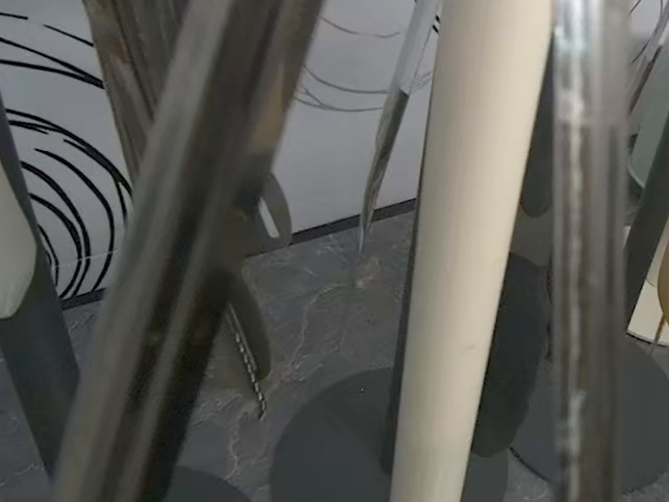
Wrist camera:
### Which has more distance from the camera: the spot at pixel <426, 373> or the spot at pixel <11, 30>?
the spot at pixel <11, 30>

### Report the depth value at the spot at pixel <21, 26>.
485 millimeters

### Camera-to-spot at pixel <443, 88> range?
123 millimeters

